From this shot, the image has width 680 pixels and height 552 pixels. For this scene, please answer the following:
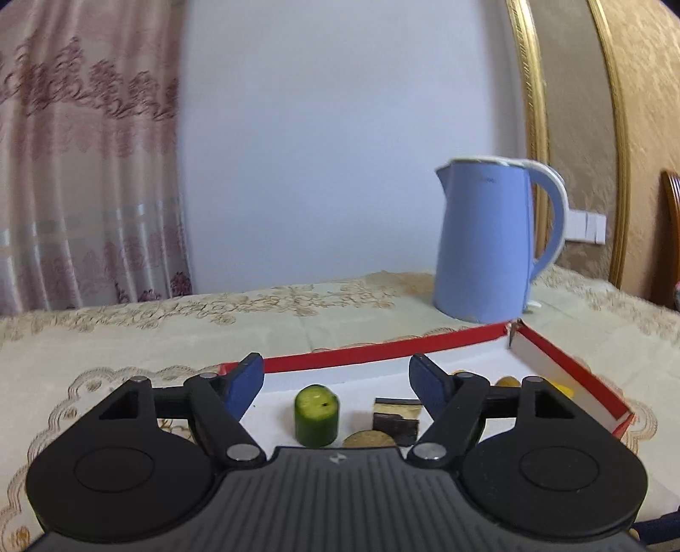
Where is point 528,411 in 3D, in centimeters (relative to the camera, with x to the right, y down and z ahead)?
(5.1, 3.4, 6.8)

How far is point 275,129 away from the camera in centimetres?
100.3

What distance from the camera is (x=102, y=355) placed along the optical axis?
0.322m

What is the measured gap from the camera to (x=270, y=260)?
1159mm

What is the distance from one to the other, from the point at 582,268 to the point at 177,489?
111.7 centimetres

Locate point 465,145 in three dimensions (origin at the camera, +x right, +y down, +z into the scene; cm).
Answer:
(40.9, -43.9, 89.0)

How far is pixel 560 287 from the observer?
1.770 feet

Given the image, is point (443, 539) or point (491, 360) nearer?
point (443, 539)

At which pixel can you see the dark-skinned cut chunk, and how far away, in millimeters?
(398, 421), 202 millimeters

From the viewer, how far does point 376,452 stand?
6.1cm

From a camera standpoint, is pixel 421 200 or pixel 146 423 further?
pixel 421 200

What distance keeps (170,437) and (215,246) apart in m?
1.219

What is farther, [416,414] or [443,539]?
[416,414]

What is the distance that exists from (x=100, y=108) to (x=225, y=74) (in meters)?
0.492

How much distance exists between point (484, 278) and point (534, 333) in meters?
0.128

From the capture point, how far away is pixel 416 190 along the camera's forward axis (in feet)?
3.215

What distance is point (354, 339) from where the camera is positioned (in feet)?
1.260

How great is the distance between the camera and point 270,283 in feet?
3.888
